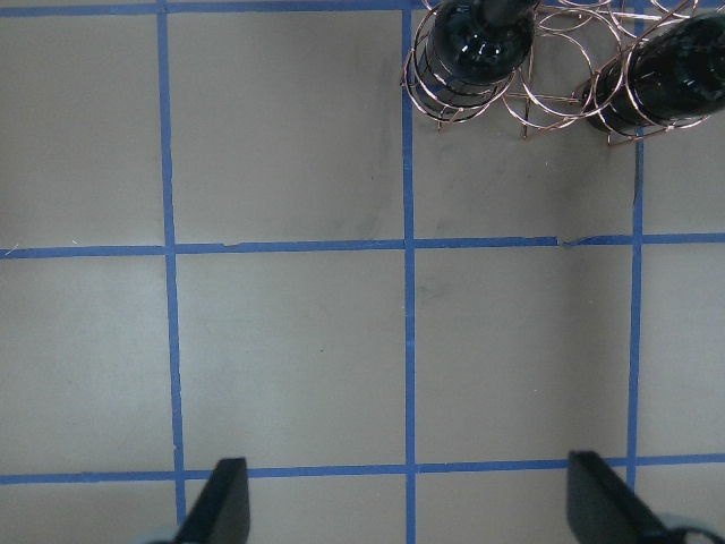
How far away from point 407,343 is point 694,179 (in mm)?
343

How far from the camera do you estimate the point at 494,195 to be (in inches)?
21.13

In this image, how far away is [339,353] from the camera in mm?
546

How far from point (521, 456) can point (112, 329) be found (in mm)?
450

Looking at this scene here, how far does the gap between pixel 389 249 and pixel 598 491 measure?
0.42m

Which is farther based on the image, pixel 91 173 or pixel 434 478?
pixel 434 478

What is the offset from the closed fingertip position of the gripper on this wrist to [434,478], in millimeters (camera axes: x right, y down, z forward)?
(59, 165, 400)

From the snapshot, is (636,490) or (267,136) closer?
(267,136)

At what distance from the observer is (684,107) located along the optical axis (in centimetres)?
38.9

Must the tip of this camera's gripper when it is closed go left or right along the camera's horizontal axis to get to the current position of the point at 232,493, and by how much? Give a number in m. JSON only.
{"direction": "left", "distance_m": 0.044}

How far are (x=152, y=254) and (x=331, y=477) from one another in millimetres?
299

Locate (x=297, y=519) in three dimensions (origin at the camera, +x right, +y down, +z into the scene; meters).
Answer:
(-0.077, 0.269, 0.560)

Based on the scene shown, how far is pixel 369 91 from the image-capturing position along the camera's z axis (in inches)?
20.69

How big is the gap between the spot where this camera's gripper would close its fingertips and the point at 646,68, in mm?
385

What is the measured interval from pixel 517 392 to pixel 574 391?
0.06 meters

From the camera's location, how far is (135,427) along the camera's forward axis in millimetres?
548

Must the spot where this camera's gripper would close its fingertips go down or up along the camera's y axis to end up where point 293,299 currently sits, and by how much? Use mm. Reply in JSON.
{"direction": "up", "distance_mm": 28}

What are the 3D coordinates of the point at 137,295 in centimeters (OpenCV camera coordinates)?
(-23.8, 2.7, 53.7)

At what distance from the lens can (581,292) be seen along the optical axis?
547 mm

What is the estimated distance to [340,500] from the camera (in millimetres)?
559

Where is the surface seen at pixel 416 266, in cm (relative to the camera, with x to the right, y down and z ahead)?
(4.9, -0.2, 54.1)

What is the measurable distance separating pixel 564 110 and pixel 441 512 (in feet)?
1.45

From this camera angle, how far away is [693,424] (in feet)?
1.84

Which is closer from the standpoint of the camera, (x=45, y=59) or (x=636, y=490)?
(x=45, y=59)

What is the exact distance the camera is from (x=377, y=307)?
544 mm
